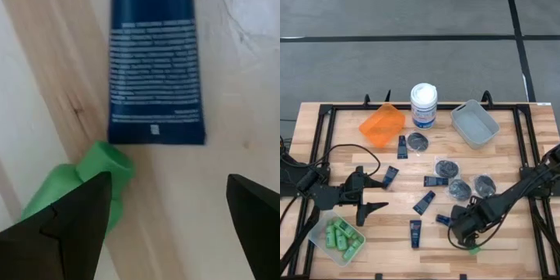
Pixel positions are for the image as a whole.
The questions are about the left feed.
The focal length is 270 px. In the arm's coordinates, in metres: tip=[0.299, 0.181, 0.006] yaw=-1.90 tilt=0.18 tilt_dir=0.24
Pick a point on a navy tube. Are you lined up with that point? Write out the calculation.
Navy tube: pixel (155, 72)
Spot straight below the gripper: (170, 168)
Error right in the picture ≈ -0.007 m
Error up in the picture ≈ 0.045 m
Picture right, in the arm's axes = (cos(yaw), sin(yaw)) = (cos(-1.90), sin(-1.90)) = (-0.323, -0.946)
Picture up, in the arm's axes = (-sin(yaw), cos(yaw)) = (0.946, -0.323)
Move = error right × picture right + error up × picture up = -0.007 × (-0.323, -0.946) + 0.045 × (0.946, -0.323) = (0.045, -0.008) m
Target = tip + move = (0.299, 0.181) + (0.045, -0.008) = (0.344, 0.173) m
Length of the move = √(0.045² + (-0.008)²) = 0.046 m
Lined up (within 0.02 m)? 0.046 ≥ 0.02, so no
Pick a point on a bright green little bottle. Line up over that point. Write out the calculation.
Bright green little bottle: pixel (55, 186)
Spot straight below the gripper: (170, 168)
Error right in the picture ≈ -0.049 m
Error up in the picture ≈ -0.003 m
Picture right, in the arm's axes = (cos(yaw), sin(yaw)) = (cos(-1.90), sin(-1.90)) = (-0.323, -0.946)
Picture up, in the arm's axes = (-sin(yaw), cos(yaw)) = (0.946, -0.323)
Move = error right × picture right + error up × picture up = -0.049 × (-0.323, -0.946) + (-0.003) × (0.946, -0.323) = (0.013, 0.047) m
Target = tip + move = (0.299, 0.181) + (0.013, 0.047) = (0.312, 0.228) m
Length of the move = √(0.013² + 0.047²) = 0.049 m
Lined up before moving (within 0.02 m)? 0.049 ≥ 0.02, so no
